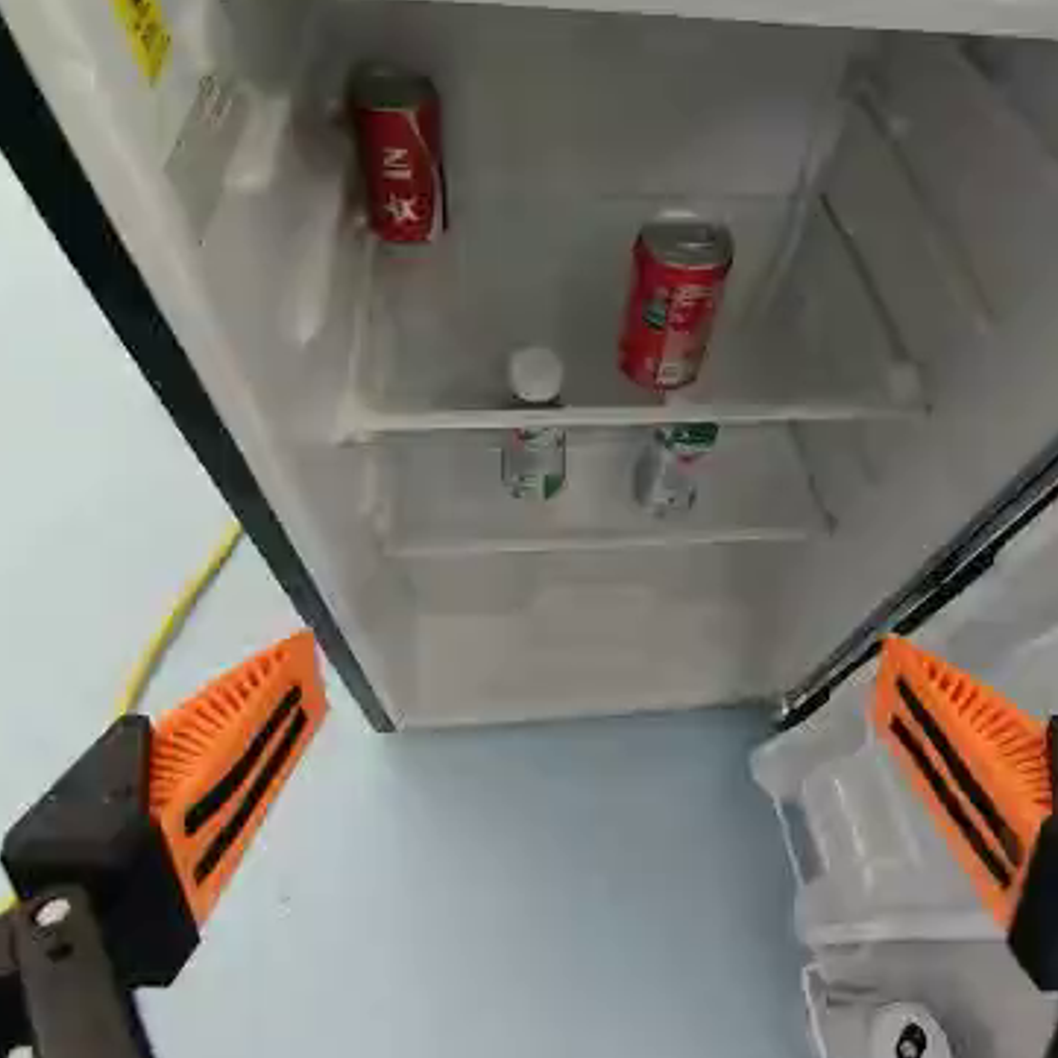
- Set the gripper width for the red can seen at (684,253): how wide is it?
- 2.0in
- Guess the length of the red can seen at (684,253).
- 4.0in
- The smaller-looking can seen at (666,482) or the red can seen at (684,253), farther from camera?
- The smaller-looking can
